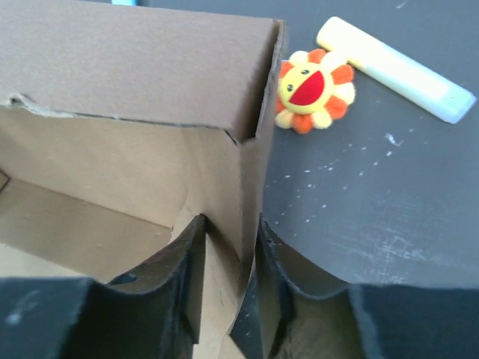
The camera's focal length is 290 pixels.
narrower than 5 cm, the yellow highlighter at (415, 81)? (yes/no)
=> yes
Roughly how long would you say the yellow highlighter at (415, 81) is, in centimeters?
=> About 11.7 cm, I think.
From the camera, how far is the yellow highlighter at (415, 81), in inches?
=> Around 8.0 in.
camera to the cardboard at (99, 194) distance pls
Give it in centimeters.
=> It's 24.6 cm away.
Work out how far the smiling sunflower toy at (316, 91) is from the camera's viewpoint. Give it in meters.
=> It's 0.214 m away.
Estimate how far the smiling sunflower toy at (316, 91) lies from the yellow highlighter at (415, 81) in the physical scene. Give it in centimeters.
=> roughly 6.7 cm
